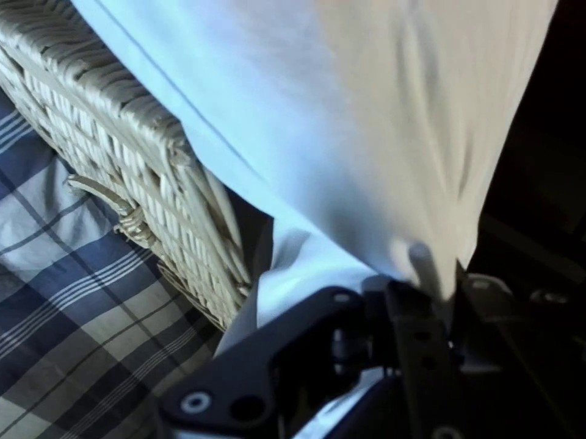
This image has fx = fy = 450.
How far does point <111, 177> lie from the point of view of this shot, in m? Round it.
0.49 m.
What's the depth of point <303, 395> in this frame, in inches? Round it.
4 in.
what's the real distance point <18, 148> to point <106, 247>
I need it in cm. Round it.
24 cm.
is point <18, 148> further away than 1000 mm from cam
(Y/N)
N.
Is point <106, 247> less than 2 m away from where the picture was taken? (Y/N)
Y.
